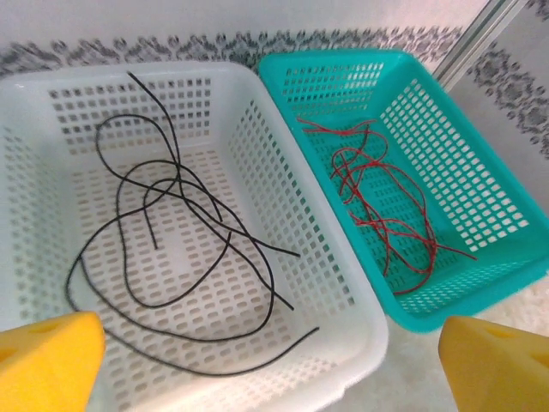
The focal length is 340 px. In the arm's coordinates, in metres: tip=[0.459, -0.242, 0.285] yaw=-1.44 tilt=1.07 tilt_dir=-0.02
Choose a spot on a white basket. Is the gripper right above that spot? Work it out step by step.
White basket: pixel (292, 197)
Spot straight below the gripper: (192, 401)
Error right in the picture ≈ 0.071 m
Error up in the picture ≈ 0.180 m
Picture right, in the arm's axes = (cos(yaw), sin(yaw)) = (cos(-1.44), sin(-1.44)) = (0.130, -0.991)
Picture up, in the arm's axes = (-sin(yaw), cos(yaw)) = (0.991, 0.130)
Move = error right × picture right + error up × picture up = 0.071 × (0.130, -0.991) + 0.180 × (0.991, 0.130) = (0.188, -0.047) m
Goal = tip + move = (0.459, -0.242) + (0.188, -0.047) = (0.647, -0.289) m
Length of the move = √(0.188² + (-0.047)²) = 0.194 m
Lined up (within 0.02 m)? 0.194 ≥ 0.02, so no
